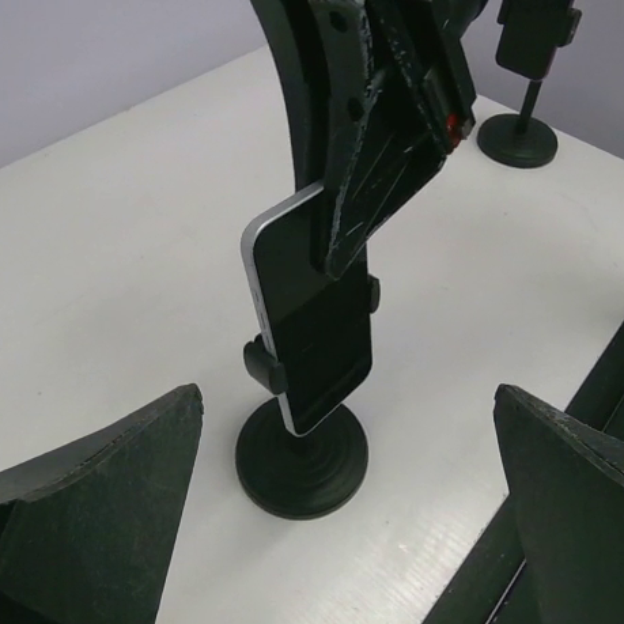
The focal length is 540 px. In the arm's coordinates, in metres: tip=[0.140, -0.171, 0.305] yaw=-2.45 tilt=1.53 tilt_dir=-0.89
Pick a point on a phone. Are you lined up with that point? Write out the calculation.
Phone: at (313, 316)
Going straight down, the gripper lands at: (332, 604)
Offset right in the image ≈ -0.014 m
Offset up in the image ≈ 0.097 m
Image right, in the arm's axes = (cos(yaw), sin(yaw)) = (cos(-2.45), sin(-2.45)) = (-0.770, -0.638)
Image up, in the arm's axes = (-sin(yaw), cos(yaw)) = (0.638, -0.770)
Move = offset right × image right + offset up × image up = -0.014 × (-0.770, -0.638) + 0.097 × (0.638, -0.770) = (0.073, -0.066) m
Goal = tip + move = (0.140, -0.171) + (0.073, -0.066) = (0.213, -0.237) m
Distance to move = √(0.073² + (-0.066)²) = 0.098 m
Lined up (within 0.02 m)? 0.098 ≥ 0.02, so no
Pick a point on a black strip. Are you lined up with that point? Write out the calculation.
Black strip: at (461, 612)
Going straight down, the gripper lands at: (332, 604)
Offset right in the image ≈ 0.096 m
Offset up in the image ≈ -0.004 m
Image right, in the arm's axes = (cos(yaw), sin(yaw)) = (cos(-2.45), sin(-2.45)) = (-0.770, -0.638)
Image up, in the arm's axes = (-sin(yaw), cos(yaw)) = (0.638, -0.770)
Move = offset right × image right + offset up × image up = 0.096 × (-0.770, -0.638) + (-0.004) × (0.638, -0.770) = (-0.076, -0.058) m
Goal = tip + move = (0.140, -0.171) + (-0.076, -0.058) = (0.064, -0.229) m
Distance to move = √((-0.076)² + (-0.058)²) = 0.096 m
Lined up (within 0.02 m)? 0.096 ≥ 0.02, so no
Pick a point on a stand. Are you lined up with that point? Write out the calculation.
Stand: at (301, 479)
Going straight down, the gripper lands at: (332, 604)
Offset right in the image ≈ -0.027 m
Offset up in the image ≈ 0.090 m
Image right, in the arm's axes = (cos(yaw), sin(yaw)) = (cos(-2.45), sin(-2.45)) = (-0.770, -0.638)
Image up, in the arm's axes = (-sin(yaw), cos(yaw)) = (0.638, -0.770)
Move = offset right × image right + offset up × image up = -0.027 × (-0.770, -0.638) + 0.090 × (0.638, -0.770) = (0.078, -0.052) m
Goal = tip + move = (0.140, -0.171) + (0.078, -0.052) = (0.218, -0.223) m
Distance to move = √(0.078² + (-0.052)²) = 0.094 m
Lined up (within 0.02 m)? 0.094 ≥ 0.02, so no
